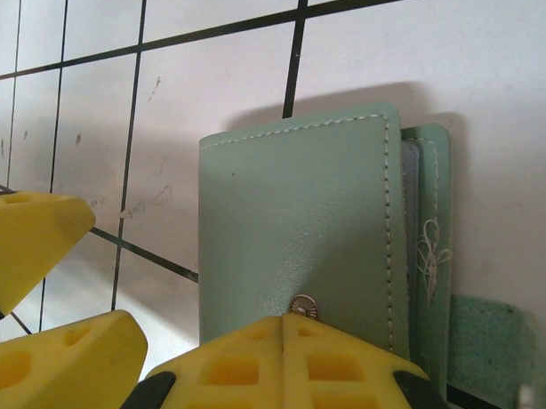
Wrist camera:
Question: From the camera, how far is the snap? Use a full sentence. Answer "skip" if you can't see it.
Answer: Measured from the camera, the snap is 9.3 centimetres away.

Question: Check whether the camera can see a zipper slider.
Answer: no

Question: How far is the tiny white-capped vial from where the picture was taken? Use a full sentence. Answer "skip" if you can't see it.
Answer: skip

Question: I'd like to know the distance between the spot at (140,47) and the spot at (148,256). Use a full sentence.
Answer: The distance of the spot at (140,47) from the spot at (148,256) is about 10.5 centimetres.

